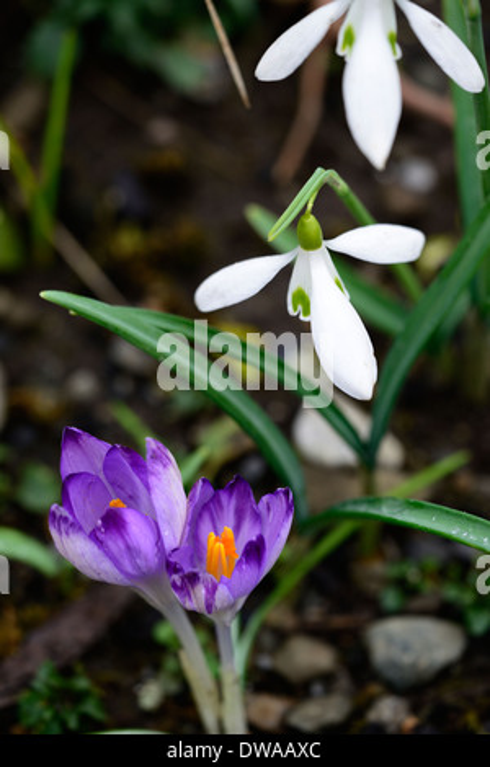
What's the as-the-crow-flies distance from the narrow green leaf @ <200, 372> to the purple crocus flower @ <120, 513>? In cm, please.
About 5.6 centimeters
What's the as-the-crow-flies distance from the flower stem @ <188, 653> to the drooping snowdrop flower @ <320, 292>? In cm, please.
About 8.3 centimeters
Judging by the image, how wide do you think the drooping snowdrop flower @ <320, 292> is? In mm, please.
About 39 millimeters
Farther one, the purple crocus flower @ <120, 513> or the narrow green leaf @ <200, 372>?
The narrow green leaf
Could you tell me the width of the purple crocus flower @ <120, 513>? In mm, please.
About 26 millimeters
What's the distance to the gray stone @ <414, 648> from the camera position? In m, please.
About 0.358 meters
